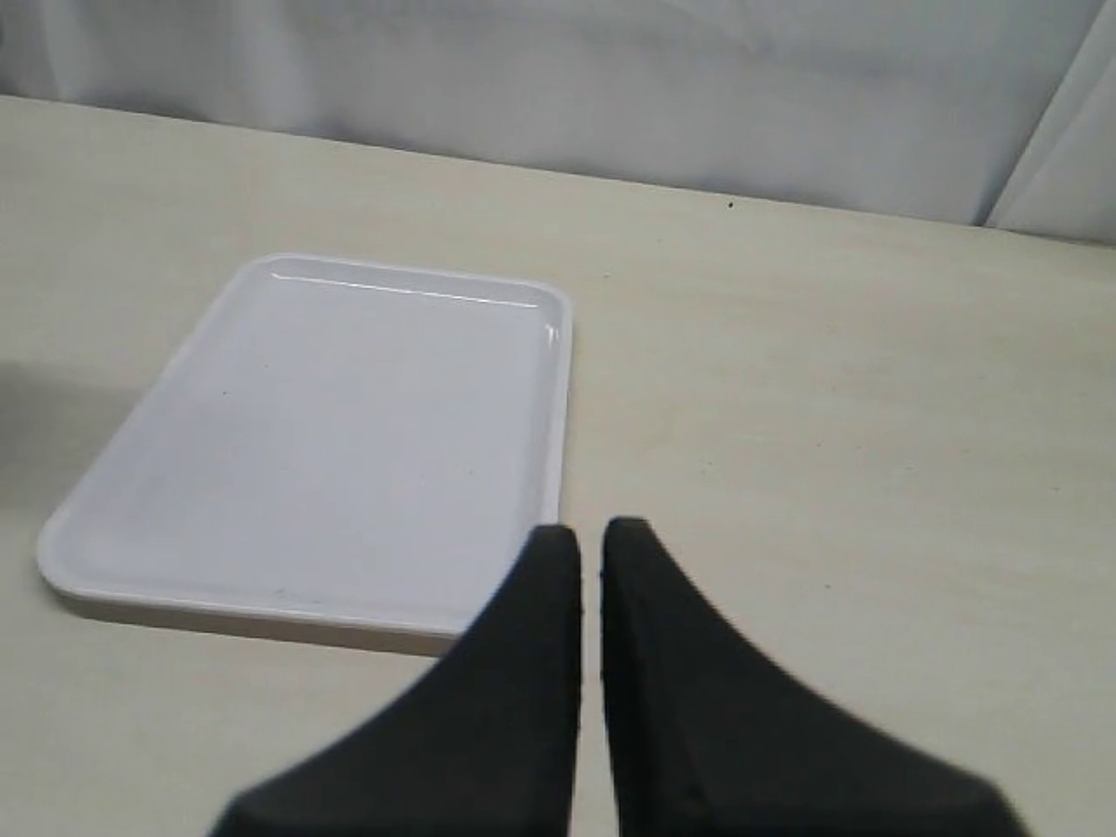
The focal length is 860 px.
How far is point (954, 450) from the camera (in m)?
0.46
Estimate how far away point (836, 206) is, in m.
0.70
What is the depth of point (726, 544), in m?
0.38
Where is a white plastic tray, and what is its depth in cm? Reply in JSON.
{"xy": [342, 454], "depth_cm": 39.7}
